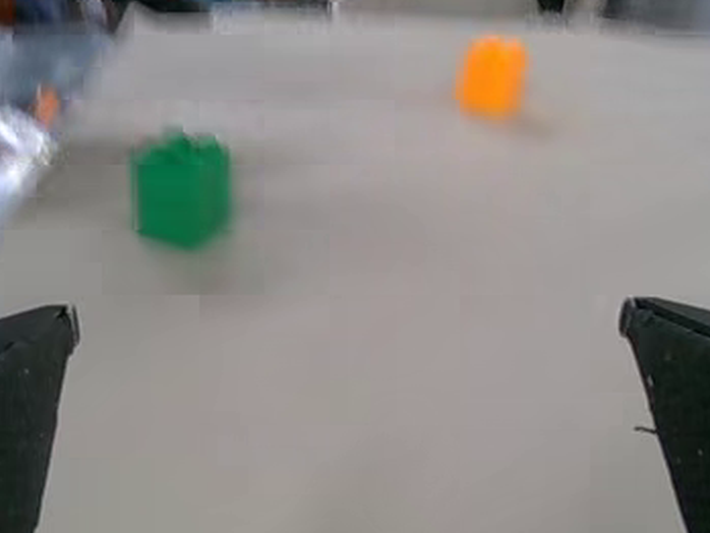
the spot at (x=45, y=373) camera range = 92 mm
the spot at (x=210, y=279) range from camera = 334 mm
the spot at (x=57, y=206) z-depth = 370 mm
the spot at (x=529, y=139) depth value = 497 mm
